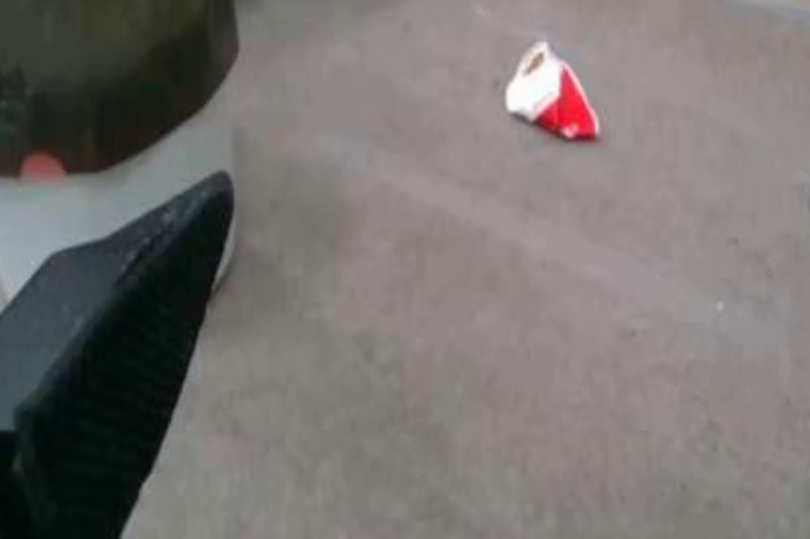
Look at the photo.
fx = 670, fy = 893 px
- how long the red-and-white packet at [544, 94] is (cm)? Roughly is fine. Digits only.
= 12
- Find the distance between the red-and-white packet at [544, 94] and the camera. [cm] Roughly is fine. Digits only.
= 93
